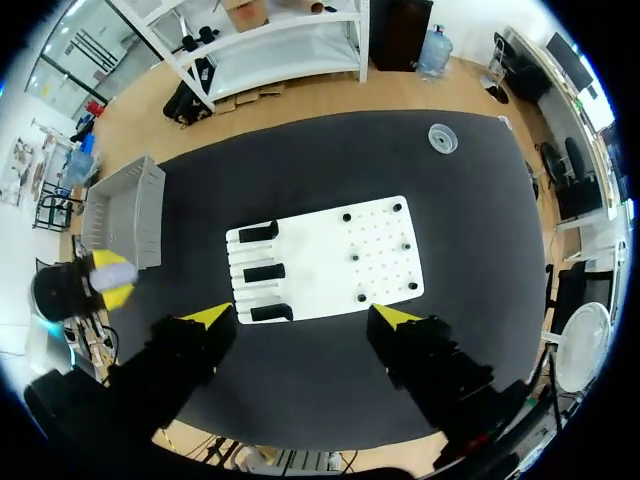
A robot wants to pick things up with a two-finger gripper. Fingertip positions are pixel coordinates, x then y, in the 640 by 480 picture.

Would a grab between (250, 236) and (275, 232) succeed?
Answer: No

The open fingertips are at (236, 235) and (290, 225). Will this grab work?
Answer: Yes

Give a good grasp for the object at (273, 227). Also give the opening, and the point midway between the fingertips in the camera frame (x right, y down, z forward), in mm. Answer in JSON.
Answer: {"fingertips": [[260, 221], [264, 247]], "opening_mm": 41, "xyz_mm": [-69, 2, 320]}

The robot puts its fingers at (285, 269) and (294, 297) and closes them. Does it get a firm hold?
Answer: No

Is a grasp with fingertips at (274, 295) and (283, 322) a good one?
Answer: Yes

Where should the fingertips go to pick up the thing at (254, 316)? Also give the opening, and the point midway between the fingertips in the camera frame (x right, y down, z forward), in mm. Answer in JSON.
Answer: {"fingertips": [[273, 296], [278, 322]], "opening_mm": 42, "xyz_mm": [-48, 117, 305]}

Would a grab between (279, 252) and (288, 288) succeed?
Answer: Yes

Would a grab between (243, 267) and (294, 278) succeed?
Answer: Yes

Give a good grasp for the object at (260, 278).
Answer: [[266, 259], [270, 286]]

